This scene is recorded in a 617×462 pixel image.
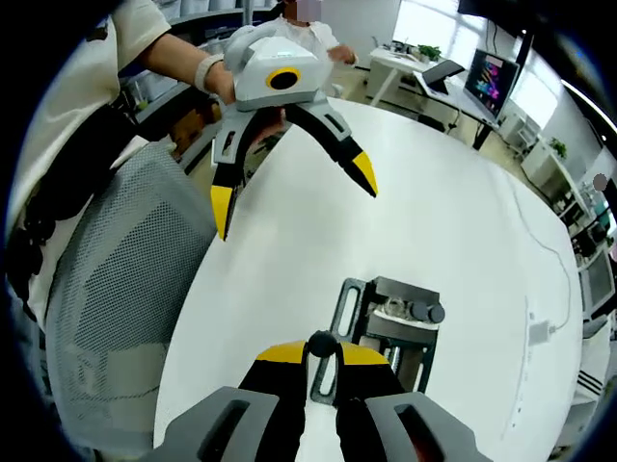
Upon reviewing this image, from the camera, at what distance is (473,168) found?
380mm

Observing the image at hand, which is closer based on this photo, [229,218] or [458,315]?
[229,218]

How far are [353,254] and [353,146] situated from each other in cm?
12.9

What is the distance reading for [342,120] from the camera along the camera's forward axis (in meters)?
0.182

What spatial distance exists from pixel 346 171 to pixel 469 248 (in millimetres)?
245

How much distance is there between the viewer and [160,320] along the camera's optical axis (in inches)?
8.02

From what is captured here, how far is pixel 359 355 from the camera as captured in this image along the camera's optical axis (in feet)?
0.281

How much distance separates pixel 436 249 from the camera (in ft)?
0.865

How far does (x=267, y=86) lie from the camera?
124 mm

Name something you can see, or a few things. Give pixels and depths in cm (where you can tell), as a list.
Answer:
- vise handle [322, 343]: 11.6 cm
- grey mesh chair [124, 290]

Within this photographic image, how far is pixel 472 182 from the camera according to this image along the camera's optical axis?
35.2 centimetres

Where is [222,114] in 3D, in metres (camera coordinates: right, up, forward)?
(-0.837, 1.139, 1.379)

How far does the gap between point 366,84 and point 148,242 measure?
137.52 inches

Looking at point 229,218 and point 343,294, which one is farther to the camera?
point 343,294

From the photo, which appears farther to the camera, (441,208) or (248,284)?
(441,208)

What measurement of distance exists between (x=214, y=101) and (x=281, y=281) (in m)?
1.810

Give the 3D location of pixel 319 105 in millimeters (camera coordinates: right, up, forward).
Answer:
(2, 142, 175)

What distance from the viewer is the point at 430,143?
40.0 centimetres
